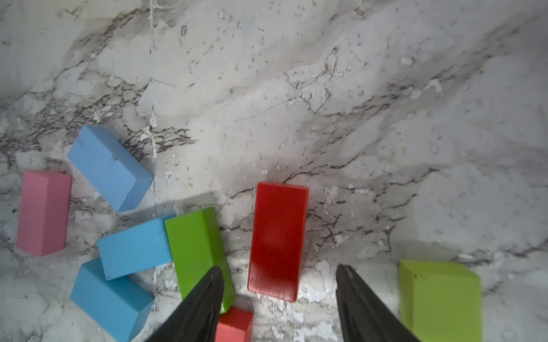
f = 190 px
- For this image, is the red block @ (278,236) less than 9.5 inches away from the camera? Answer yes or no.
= Yes.
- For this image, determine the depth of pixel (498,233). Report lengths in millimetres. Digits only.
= 100
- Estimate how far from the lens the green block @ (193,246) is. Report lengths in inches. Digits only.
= 4.7
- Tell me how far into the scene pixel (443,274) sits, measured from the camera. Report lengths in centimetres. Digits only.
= 9.4
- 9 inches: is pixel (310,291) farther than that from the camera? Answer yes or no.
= No.
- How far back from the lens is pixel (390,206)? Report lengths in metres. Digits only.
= 0.110
